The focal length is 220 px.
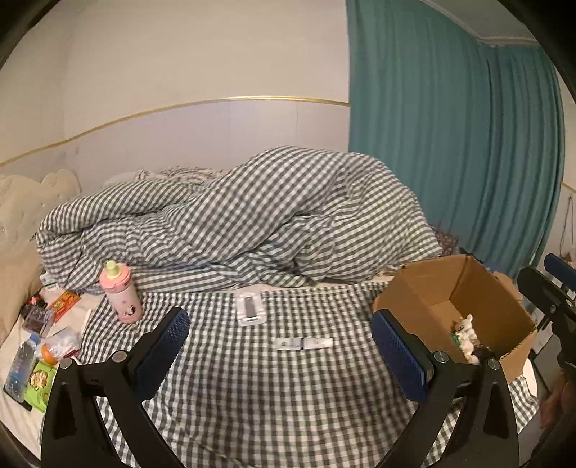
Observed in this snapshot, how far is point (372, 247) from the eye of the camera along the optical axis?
0.523 meters

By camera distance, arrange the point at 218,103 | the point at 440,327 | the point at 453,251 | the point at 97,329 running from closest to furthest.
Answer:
the point at 440,327 < the point at 97,329 < the point at 218,103 < the point at 453,251

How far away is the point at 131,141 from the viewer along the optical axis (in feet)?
3.523

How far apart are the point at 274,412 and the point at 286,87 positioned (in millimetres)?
1419

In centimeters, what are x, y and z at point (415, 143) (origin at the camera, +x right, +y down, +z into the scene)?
(102.7, -77.9, 130.9)

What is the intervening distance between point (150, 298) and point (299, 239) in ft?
1.394

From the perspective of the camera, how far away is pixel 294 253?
531 millimetres

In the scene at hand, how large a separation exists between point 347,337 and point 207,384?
296 millimetres

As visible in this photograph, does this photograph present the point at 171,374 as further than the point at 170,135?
No

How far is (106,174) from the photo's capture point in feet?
3.724

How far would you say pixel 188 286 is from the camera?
1.764 ft

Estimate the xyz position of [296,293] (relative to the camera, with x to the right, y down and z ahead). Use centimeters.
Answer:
(4.3, 12.0, 55.1)

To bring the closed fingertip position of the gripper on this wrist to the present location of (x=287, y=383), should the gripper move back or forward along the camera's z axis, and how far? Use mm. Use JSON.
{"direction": "forward", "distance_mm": 211}

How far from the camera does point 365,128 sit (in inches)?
48.90

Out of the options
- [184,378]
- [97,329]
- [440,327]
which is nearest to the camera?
[440,327]

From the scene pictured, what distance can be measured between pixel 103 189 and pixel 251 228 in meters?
0.484

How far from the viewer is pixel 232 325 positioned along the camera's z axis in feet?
1.524

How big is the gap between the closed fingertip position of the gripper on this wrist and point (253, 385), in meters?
0.300

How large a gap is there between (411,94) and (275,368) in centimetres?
179.6

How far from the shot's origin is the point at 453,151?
4.365 ft

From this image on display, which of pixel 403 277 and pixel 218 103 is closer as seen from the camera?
pixel 403 277

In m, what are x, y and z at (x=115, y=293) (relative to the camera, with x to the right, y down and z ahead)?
(-0.370, 0.106, 0.395)

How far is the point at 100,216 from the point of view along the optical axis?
1.536ft

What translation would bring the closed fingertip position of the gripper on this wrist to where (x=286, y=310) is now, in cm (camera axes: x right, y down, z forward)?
(1.6, 11.5, 37.4)

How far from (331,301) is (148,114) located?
55.81 inches

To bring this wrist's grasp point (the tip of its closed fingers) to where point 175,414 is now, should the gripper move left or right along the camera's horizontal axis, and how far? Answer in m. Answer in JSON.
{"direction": "left", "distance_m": 0.178}
